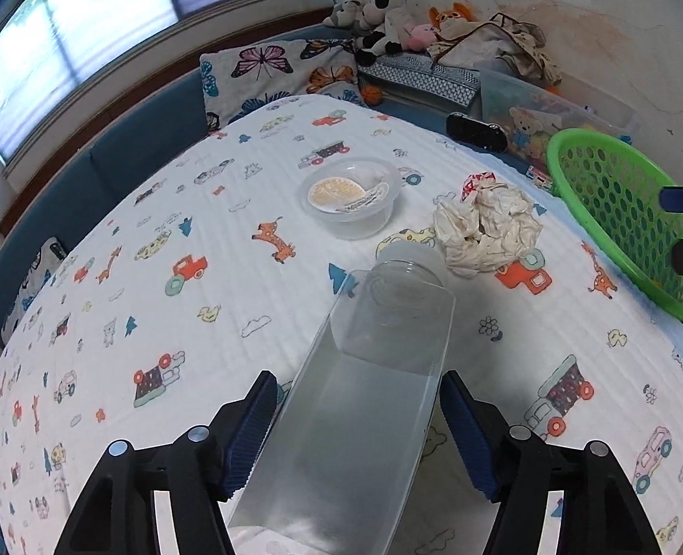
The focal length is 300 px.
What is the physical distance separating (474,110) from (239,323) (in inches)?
34.94

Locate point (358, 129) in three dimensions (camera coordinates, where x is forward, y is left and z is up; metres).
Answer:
(0.299, -0.017, 0.164)

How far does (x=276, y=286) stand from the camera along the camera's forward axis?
19.4cm

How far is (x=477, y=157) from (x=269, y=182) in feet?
0.647

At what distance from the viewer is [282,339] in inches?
6.71

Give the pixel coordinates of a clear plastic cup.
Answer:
[350, 199]

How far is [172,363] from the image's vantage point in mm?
174

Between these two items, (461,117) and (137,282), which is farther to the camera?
(461,117)

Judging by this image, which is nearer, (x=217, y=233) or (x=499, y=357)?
(x=499, y=357)

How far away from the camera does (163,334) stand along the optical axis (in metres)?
0.190

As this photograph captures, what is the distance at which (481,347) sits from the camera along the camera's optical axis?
0.144m

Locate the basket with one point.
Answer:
(623,223)

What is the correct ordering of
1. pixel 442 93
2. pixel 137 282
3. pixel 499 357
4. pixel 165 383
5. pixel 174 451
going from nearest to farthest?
pixel 174 451, pixel 499 357, pixel 165 383, pixel 137 282, pixel 442 93

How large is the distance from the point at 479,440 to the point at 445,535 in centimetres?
7.8

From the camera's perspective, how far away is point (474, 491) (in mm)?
102

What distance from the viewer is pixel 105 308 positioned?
22.5cm

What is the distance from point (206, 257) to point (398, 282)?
164mm

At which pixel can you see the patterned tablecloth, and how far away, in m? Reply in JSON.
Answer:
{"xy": [141, 285], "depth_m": 0.227}

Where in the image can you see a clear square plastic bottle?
(353, 406)

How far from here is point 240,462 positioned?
0.070 meters

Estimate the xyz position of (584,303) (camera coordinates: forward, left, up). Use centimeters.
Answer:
(14.2, -15.5, -1.3)

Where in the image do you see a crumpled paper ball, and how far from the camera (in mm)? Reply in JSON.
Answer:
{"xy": [488, 232], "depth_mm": 146}
